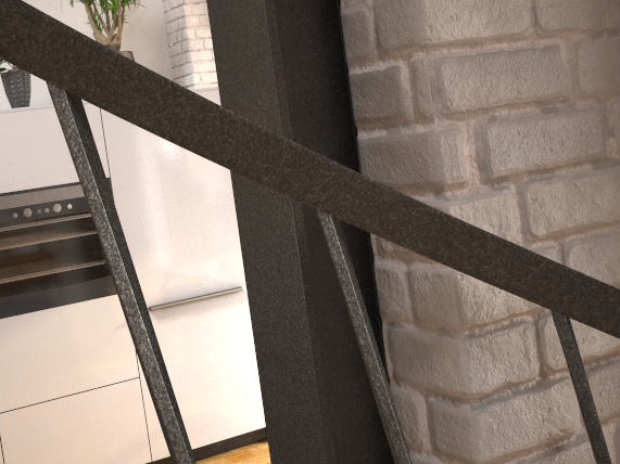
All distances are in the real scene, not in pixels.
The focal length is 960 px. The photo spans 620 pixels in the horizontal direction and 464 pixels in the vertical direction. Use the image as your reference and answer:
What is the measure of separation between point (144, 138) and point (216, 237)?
67cm

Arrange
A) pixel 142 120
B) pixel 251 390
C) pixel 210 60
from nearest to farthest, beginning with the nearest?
1. pixel 142 120
2. pixel 251 390
3. pixel 210 60

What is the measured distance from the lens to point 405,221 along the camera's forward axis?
2.79 ft

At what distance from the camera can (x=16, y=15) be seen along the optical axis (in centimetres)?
66

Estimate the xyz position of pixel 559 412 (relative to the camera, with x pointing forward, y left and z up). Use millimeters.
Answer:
(1048, -266, -192)

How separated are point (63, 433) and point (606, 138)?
4.16m

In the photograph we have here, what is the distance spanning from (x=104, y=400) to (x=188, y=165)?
1.29 meters

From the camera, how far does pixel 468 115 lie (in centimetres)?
98

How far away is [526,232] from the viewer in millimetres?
1020

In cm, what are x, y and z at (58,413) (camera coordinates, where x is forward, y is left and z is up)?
(476, 125, -90)

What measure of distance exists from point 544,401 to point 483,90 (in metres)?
0.34

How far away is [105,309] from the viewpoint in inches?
192

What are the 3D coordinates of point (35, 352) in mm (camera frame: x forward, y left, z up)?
(4692, 1348, -594)

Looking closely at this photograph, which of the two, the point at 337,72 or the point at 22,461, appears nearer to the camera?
the point at 337,72

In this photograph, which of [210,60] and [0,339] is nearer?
[0,339]

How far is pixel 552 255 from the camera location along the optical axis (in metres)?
1.04

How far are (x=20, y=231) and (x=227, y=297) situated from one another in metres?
1.19

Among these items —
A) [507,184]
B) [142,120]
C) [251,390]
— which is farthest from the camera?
[251,390]

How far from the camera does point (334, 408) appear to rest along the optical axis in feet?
3.58

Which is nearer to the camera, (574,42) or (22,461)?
(574,42)

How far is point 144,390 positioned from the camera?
16.4ft

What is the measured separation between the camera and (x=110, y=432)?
4906mm

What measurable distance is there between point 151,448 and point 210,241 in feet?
3.69
